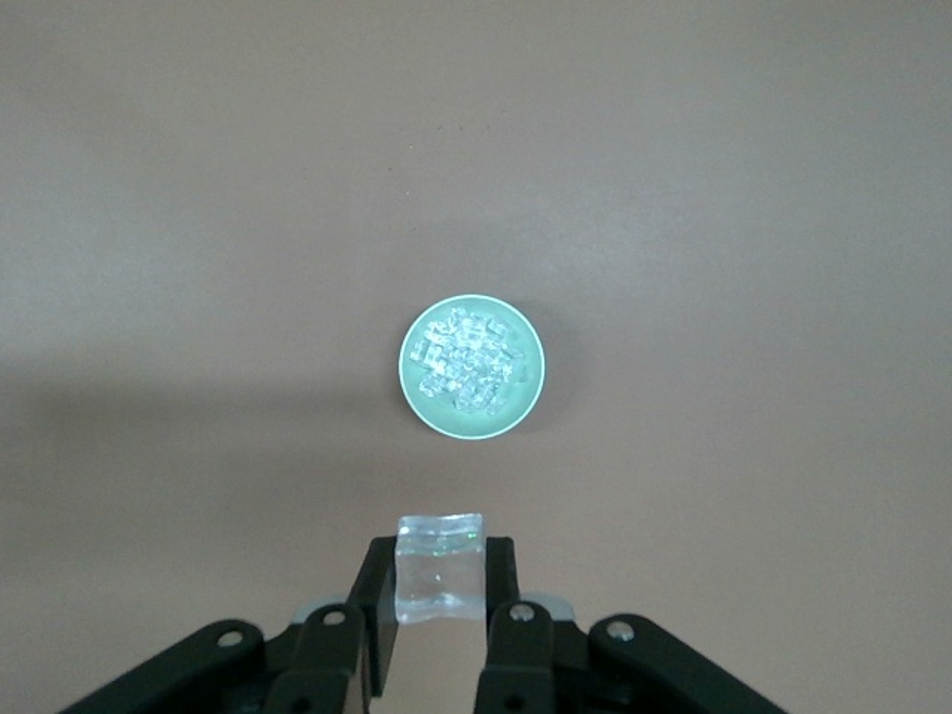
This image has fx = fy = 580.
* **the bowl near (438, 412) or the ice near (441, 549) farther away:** bowl
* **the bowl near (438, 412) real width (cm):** 13.6
